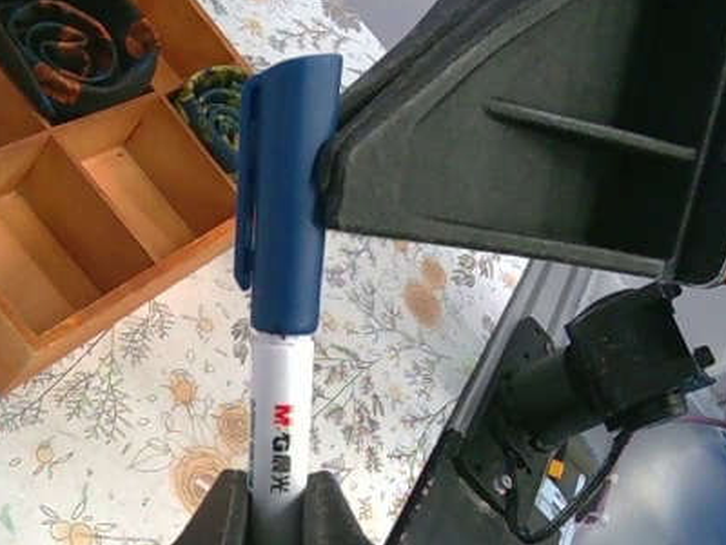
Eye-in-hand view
Operator: Cropping away the half of the image with the part of the tray @ (37, 222), which half would be kept, right or left?
Robot: right
Operator: Which border of the image, left or right, is farther from the tray @ (37, 222)?
Robot: right
